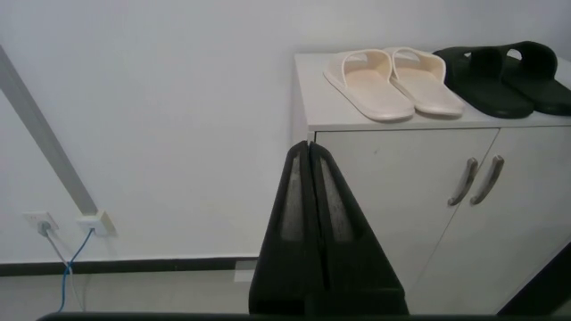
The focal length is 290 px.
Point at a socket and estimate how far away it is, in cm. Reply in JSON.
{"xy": [98, 222], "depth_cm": 67.7}
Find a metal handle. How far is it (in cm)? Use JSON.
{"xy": [498, 160], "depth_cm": 34.5}
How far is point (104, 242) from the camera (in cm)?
75.6
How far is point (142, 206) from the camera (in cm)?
68.0
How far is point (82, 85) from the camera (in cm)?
50.2
